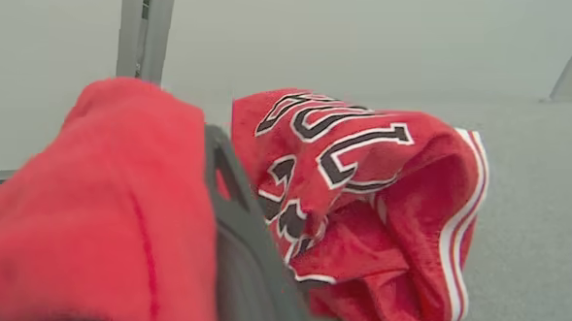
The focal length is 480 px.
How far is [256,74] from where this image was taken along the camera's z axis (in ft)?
2.854

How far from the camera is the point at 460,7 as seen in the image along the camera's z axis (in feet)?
3.237

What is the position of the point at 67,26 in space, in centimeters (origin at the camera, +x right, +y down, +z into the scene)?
(-32.8, -20.6, 67.2)

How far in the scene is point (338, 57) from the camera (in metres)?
0.928

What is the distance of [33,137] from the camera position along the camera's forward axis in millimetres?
739

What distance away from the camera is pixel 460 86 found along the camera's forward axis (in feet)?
3.645

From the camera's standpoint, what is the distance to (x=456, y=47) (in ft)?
3.416

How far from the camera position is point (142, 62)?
2.495ft

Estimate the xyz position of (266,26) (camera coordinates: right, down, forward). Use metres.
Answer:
(-0.032, -0.232, 0.826)

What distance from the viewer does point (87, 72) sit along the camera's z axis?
0.719m

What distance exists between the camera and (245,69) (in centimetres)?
85.5
